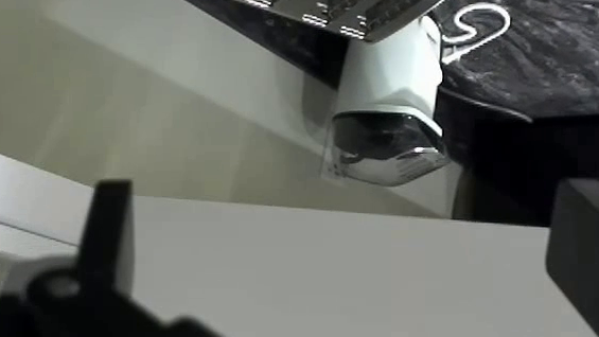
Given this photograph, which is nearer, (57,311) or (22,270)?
(57,311)

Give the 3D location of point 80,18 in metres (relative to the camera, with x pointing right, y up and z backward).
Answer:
(-0.289, 0.198, -0.989)

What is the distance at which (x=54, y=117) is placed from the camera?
3.142 feet

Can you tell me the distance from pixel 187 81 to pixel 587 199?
1.012 meters

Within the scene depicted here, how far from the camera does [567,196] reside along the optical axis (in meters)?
0.163

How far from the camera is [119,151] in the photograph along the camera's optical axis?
1034 millimetres

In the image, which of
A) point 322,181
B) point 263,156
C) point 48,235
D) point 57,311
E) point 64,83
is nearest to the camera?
point 57,311

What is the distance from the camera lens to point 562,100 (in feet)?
5.074

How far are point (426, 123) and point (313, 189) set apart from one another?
0.240m

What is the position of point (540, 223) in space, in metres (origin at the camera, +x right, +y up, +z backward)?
(0.473, -0.106, -1.646)

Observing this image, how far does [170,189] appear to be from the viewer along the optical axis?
3.618 feet

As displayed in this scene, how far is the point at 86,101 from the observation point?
3.266 ft

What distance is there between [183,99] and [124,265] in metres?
1.016

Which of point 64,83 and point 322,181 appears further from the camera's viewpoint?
point 322,181

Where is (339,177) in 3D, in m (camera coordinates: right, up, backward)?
(0.068, -0.015, -1.410)

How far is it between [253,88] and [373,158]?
0.741 feet

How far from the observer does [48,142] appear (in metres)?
0.949

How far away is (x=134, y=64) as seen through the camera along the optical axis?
41.60 inches

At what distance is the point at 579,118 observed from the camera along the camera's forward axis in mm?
1626

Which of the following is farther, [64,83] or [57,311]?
[64,83]

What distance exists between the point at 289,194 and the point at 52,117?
46.8cm

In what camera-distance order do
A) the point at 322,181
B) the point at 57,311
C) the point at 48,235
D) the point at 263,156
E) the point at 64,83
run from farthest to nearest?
the point at 322,181
the point at 263,156
the point at 64,83
the point at 48,235
the point at 57,311

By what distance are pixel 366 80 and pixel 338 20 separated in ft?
0.930
